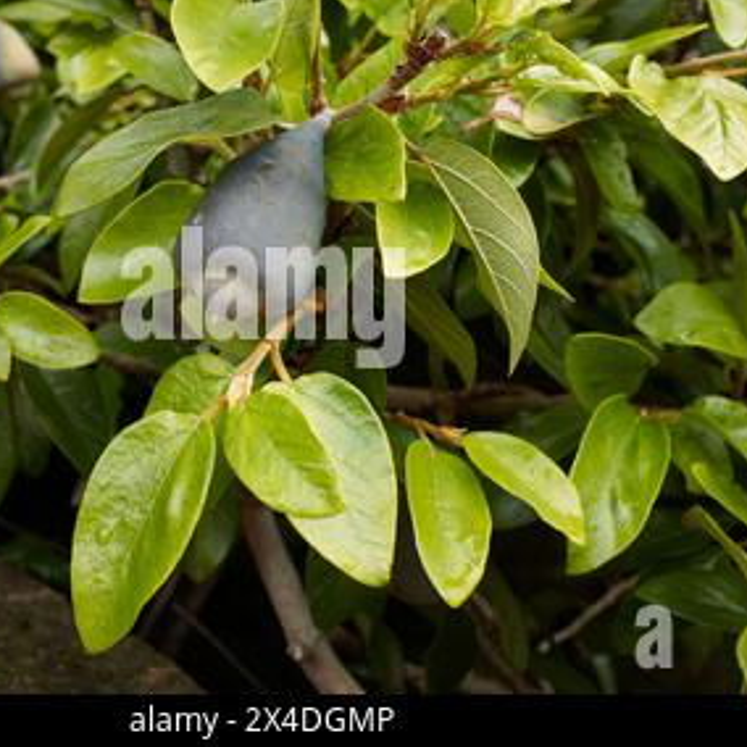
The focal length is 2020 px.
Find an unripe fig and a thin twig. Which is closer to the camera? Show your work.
Unripe fig: pixel (264, 222), depth ~ 57.3 cm
Thin twig: pixel (293, 603), depth ~ 78.2 cm
Compare the depths: 57.3 < 78.2
Closer to the camera: unripe fig
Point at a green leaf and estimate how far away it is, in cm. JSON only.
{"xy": [138, 522], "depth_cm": 54.9}
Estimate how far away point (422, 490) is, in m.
0.593
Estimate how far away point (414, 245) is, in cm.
58.0
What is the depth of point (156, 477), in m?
0.551
